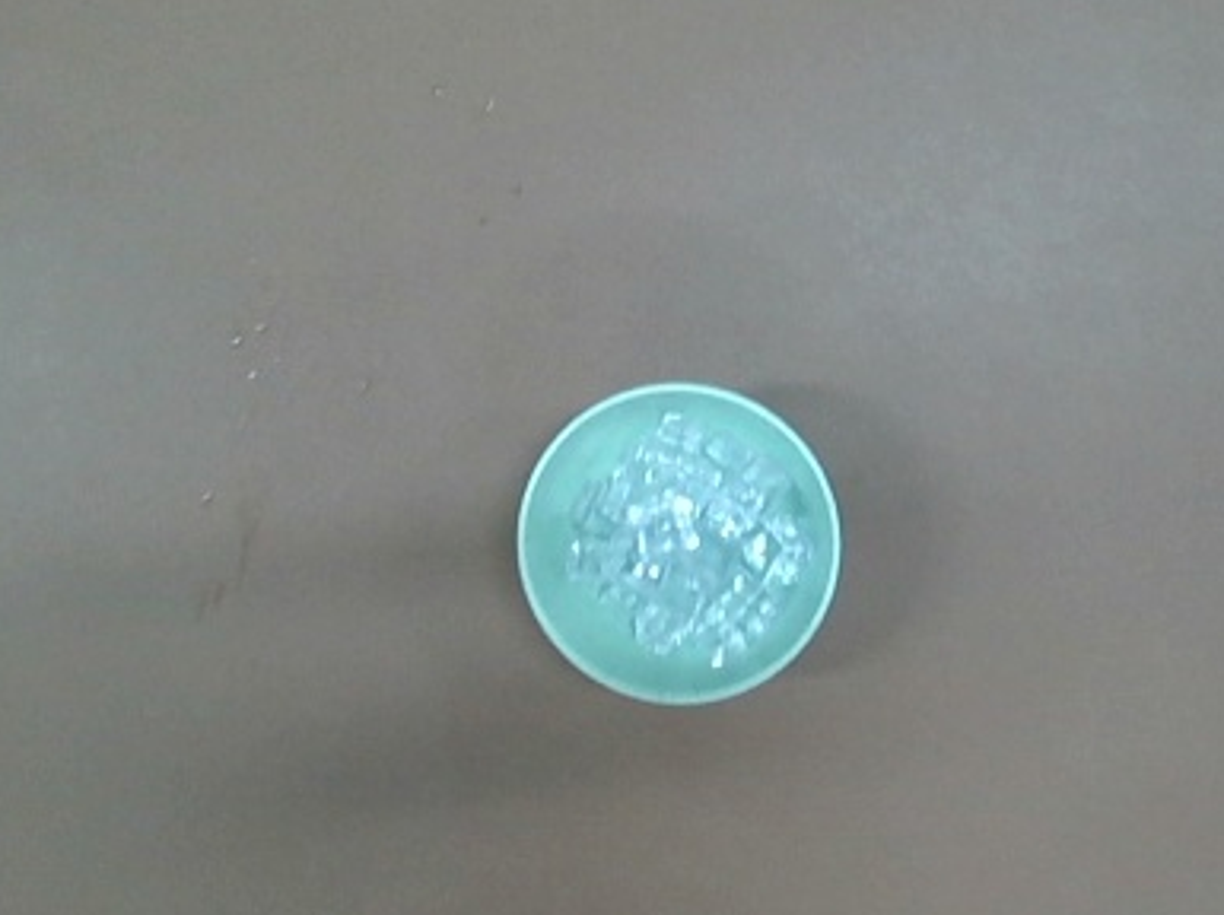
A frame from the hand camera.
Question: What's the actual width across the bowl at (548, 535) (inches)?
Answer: Looks like 5.4 in.

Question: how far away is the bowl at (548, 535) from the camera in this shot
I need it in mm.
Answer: Roughly 532 mm from the viewpoint.

